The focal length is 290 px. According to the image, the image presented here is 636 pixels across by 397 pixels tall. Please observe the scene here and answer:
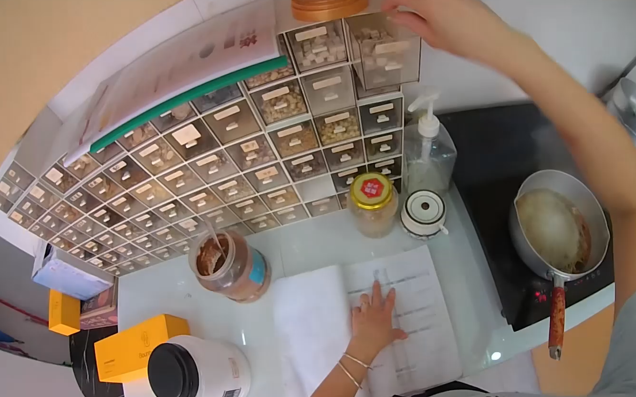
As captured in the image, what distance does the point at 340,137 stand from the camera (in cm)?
51.1

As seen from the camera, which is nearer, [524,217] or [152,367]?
[152,367]

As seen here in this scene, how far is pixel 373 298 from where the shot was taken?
1.820 ft

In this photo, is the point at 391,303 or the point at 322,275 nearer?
the point at 391,303

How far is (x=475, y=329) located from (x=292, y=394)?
1.349 ft

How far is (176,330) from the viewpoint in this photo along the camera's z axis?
0.575 meters

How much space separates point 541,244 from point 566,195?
0.167m

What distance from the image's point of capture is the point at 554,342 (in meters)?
0.290

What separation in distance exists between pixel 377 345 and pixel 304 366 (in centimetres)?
18.3

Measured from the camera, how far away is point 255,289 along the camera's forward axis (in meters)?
0.608

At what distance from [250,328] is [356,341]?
273 millimetres

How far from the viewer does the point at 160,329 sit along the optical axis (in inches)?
21.81

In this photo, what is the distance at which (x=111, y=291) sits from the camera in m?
0.744

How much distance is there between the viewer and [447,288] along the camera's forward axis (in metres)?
0.551

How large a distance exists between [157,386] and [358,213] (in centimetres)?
52.3

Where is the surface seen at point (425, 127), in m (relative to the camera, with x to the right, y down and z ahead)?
(0.198, -0.139, 0.516)

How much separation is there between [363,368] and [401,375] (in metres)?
0.140

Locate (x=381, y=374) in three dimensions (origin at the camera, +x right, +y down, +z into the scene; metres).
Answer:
(0.122, 0.351, 0.497)

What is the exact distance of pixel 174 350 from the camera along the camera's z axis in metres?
0.419

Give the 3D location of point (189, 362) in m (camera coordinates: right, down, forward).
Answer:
(-0.230, 0.271, 0.410)

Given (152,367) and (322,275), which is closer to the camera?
(152,367)
